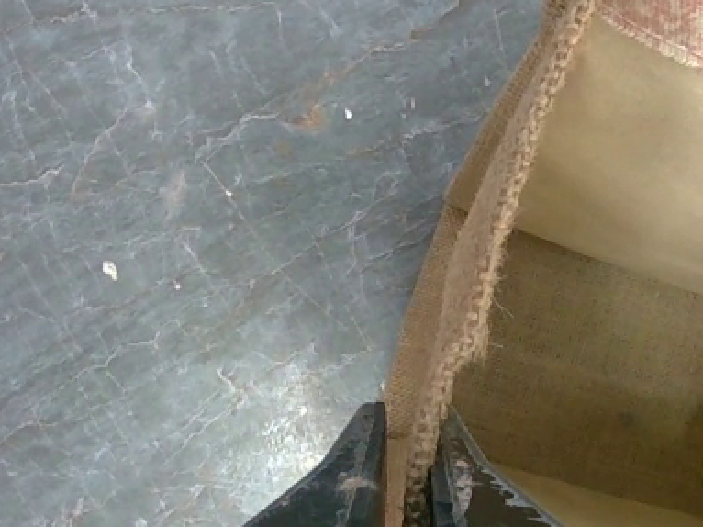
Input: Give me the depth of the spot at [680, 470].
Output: approximately 0.347 meters
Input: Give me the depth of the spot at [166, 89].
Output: approximately 0.379 meters
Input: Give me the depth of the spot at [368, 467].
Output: approximately 0.104 meters
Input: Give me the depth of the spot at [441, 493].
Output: approximately 0.094 meters
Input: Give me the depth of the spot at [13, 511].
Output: approximately 0.369 meters
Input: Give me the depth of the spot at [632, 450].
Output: approximately 0.349 meters
